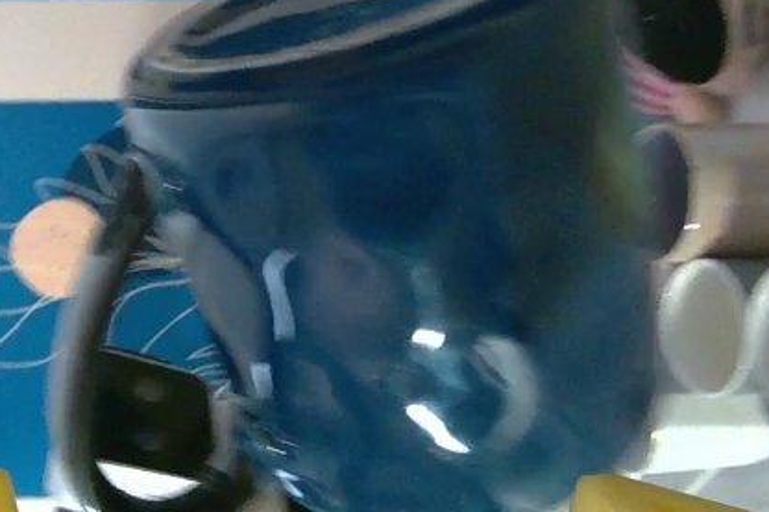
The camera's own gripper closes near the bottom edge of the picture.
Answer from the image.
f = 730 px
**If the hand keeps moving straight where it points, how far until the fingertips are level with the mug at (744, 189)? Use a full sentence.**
The approach depth from the fingertips to the mug at (744, 189) is about 31.6 cm.

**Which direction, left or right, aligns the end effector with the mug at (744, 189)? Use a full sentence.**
To reach the mug at (744, 189), the hand has to go right.

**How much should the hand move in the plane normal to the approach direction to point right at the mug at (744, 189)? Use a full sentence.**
The alignment correction needed for the mug at (744, 189) in the gripper's frame is 25.9 cm to the right and 8.4 cm down.

